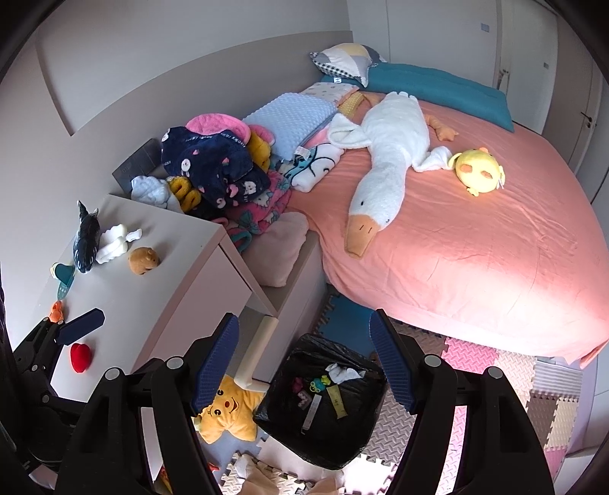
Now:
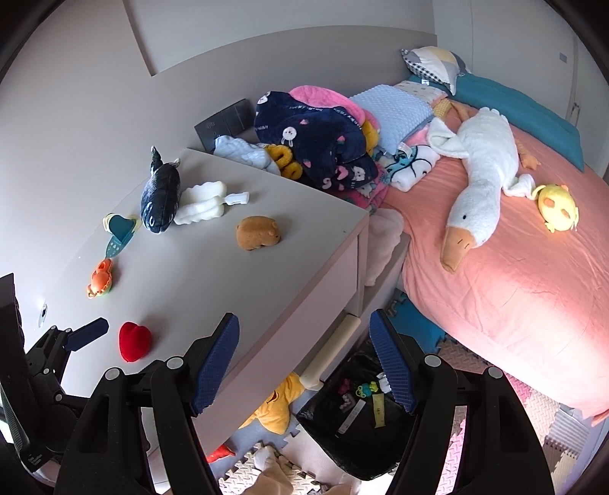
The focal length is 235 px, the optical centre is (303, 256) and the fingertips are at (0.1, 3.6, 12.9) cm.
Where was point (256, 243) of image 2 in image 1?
[142, 268]
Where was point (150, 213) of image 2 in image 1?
[77, 258]
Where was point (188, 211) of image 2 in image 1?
[103, 252]
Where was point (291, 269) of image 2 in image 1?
[165, 283]
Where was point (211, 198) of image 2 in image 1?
[116, 239]
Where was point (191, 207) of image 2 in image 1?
[105, 248]
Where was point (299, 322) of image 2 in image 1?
[183, 324]
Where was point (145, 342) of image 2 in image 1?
[87, 356]
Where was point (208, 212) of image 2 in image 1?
[116, 250]
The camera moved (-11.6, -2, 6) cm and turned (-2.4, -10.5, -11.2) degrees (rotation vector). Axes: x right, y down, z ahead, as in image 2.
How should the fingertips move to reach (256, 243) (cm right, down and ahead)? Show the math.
In image 1: (142, 268)
Lens distortion: too large to triangulate
Depth ≈ 23.7 cm
Right of the camera ≈ -4.9 cm
Down from the camera ≈ -1.3 cm
Offset = (right, down, depth) - fingertips = (-4.9, -1.3, 23.7) - (0.1, 3.6, 12.9) = (-5.0, -4.9, 10.8) cm
Between the fingers? no
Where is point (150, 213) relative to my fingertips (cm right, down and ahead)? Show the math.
In image 1: (77, 258)
Lens distortion: too large to triangulate
Depth ≈ 24.4 cm
Right of the camera ≈ -19.2 cm
Down from the camera ≈ -5.4 cm
Offset = (right, down, depth) - fingertips = (-19.2, -5.4, 24.4) - (0.1, 3.6, 12.9) = (-19.3, -9.0, 11.5) cm
Between the fingers? no
